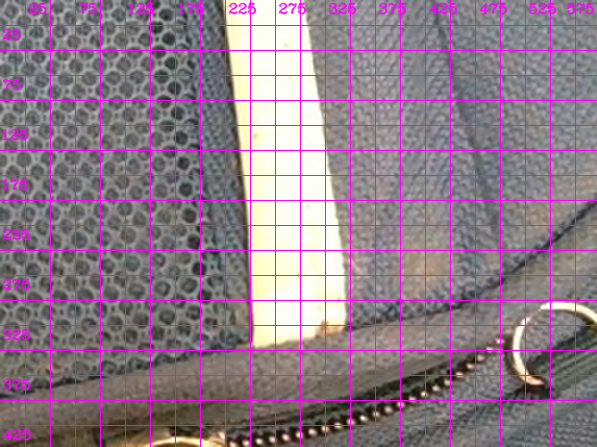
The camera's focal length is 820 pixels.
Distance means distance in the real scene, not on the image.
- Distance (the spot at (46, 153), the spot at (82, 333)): 2.2 cm
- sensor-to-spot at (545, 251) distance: 10.3 cm
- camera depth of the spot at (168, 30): 9.6 cm
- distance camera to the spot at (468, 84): 10.7 cm
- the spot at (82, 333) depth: 8.7 cm
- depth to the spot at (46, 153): 9.2 cm
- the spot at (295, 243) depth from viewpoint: 9.1 cm
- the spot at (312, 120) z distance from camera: 9.5 cm
